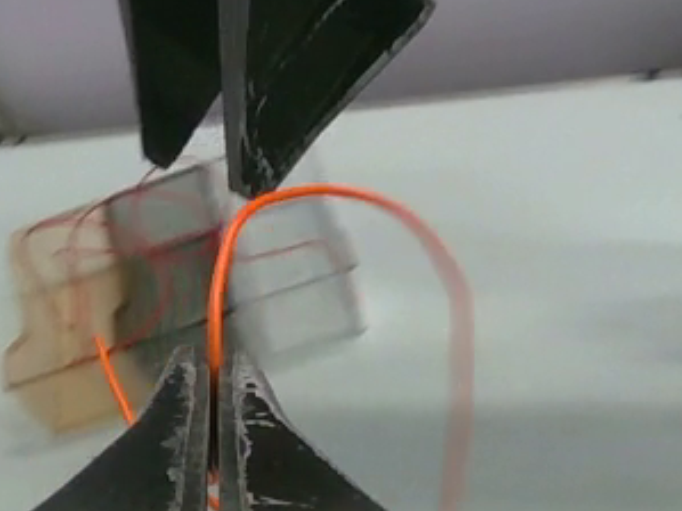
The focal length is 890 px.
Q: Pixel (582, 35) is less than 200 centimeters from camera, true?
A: Yes.
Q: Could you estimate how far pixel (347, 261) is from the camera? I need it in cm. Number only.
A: 65.9
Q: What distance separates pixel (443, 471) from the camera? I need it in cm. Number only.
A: 53.0
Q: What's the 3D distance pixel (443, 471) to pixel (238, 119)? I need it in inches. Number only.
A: 12.8
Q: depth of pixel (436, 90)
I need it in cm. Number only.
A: 83.9
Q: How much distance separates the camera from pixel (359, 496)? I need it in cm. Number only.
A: 8.7
